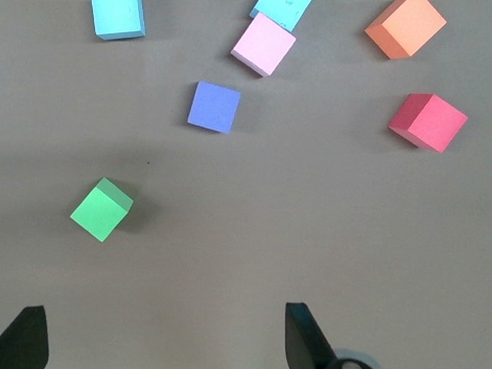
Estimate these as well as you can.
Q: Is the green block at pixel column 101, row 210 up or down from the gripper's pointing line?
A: Down.
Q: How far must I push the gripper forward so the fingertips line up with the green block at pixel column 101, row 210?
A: Approx. 39.1 centimeters.
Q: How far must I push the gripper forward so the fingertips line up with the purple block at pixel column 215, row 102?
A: Approx. 40.4 centimeters.
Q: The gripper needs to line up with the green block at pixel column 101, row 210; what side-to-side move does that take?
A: 11.2 centimeters to the left.
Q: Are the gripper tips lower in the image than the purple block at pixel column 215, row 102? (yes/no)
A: Yes.
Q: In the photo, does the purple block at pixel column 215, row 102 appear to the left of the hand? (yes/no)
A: No.
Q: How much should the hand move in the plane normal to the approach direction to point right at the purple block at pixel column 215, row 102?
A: 4.5 centimeters to the right, 9.8 centimeters up.
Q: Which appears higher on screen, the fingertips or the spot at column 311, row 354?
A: The fingertips.
